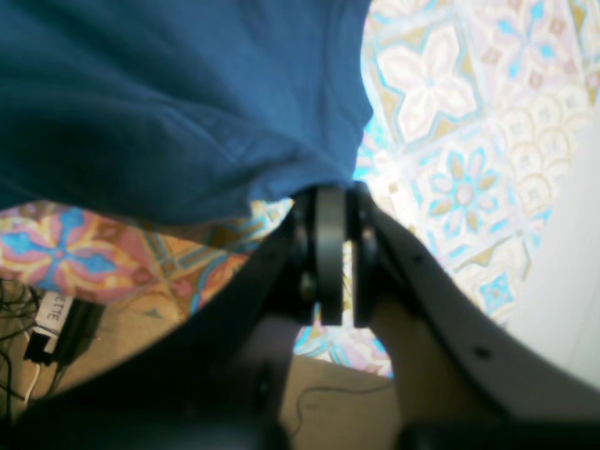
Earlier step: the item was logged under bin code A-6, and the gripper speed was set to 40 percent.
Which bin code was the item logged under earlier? The item was logged under bin code A-6.
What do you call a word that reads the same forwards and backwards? A word that reads the same both ways is called a palindrome.
checking depth order, pixel (402,142) or the white-labelled plug at (54,308) nearer the camera? Answer in JSON. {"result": "pixel (402,142)"}
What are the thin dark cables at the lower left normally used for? Cables like these are normally used to carry power or data between devices.
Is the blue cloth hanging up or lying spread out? The blue cloth is lying spread out.
For this image, determine the depth of pixel (443,317). I need it in cm. Answer in JSON. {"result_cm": 6}
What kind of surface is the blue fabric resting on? It is resting on a surface with a colourful, floral tile-like pattern.
